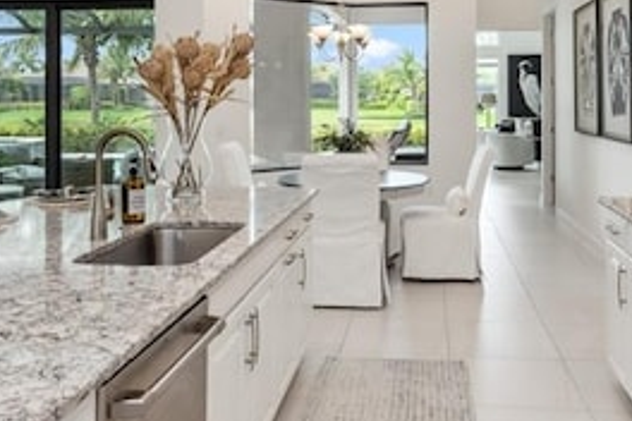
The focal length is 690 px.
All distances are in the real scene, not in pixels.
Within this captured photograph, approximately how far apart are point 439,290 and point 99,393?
3983 millimetres

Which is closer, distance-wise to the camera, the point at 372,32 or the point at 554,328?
the point at 554,328

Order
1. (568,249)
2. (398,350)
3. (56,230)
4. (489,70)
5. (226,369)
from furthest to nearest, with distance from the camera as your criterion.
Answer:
(489,70) → (568,249) → (398,350) → (56,230) → (226,369)

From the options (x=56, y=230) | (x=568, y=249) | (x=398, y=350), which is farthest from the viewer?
(x=568, y=249)

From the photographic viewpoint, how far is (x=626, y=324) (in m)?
2.91

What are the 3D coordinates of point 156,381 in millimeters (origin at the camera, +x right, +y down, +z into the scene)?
(-316, 331, 1469)

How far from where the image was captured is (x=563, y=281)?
5.19 m

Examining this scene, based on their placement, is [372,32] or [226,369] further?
[372,32]

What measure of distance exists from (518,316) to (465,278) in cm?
85

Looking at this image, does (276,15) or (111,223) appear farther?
(276,15)

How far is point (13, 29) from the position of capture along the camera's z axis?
6.11 meters

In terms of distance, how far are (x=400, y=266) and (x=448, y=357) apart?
1903 millimetres

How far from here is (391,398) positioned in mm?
3282

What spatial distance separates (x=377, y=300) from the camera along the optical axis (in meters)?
4.65

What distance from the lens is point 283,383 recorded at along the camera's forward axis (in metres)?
2.90

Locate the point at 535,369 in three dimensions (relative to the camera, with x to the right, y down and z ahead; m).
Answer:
(1.10, 0.77, 3.57)

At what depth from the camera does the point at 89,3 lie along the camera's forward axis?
5.94 meters

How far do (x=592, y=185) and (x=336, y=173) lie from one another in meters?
2.72

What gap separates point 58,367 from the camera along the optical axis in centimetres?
125

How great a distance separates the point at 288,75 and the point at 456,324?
10.4ft

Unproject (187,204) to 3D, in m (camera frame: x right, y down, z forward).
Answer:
(-0.48, -0.04, 2.68)

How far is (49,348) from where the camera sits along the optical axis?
4.41 feet

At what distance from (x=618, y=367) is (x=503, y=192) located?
292 inches
